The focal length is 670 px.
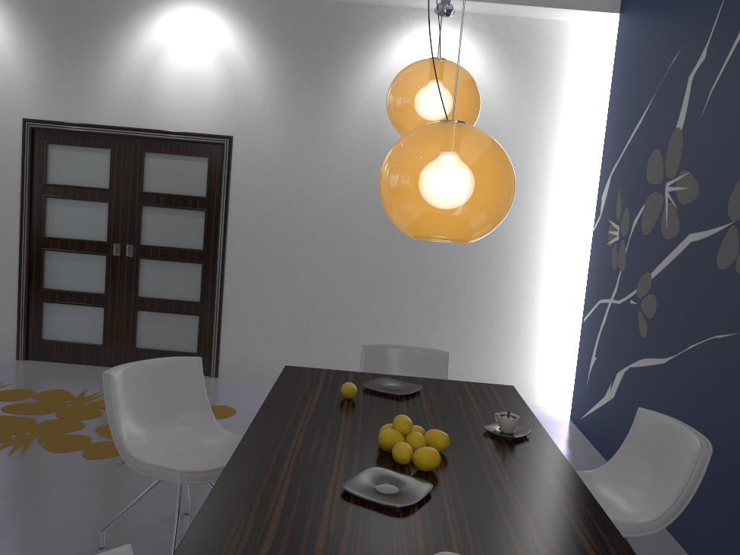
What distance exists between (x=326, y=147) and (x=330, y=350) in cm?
172

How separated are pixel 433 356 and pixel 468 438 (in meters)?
1.41

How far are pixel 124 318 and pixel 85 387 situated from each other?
76 centimetres

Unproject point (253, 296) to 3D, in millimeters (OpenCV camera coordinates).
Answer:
(-993, 165, 5728)

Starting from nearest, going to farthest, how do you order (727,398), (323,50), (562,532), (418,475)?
1. (562,532)
2. (418,475)
3. (727,398)
4. (323,50)

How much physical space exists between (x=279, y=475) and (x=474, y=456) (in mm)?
688

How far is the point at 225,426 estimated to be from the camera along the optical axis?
462 cm

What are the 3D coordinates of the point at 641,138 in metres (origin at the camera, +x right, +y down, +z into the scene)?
(1.80, -0.93, 4.48)

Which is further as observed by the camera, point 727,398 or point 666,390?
point 666,390

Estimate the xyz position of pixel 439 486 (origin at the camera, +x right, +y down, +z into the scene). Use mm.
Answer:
(208, 628, 2021)

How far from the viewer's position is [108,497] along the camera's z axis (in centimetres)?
344

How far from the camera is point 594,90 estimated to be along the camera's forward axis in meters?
5.49

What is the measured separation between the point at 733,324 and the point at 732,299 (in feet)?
0.39

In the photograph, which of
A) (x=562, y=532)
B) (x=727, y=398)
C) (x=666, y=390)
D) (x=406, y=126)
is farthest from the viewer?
(x=666, y=390)

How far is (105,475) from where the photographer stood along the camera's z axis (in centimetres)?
369

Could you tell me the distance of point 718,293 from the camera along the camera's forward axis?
10.8 feet

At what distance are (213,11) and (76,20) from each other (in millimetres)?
1126

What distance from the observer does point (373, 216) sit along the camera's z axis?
5.64m

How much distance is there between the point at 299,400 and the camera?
2.75 meters

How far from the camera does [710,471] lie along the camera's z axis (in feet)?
10.6

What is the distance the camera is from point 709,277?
3406 mm

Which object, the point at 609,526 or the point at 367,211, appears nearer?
the point at 609,526
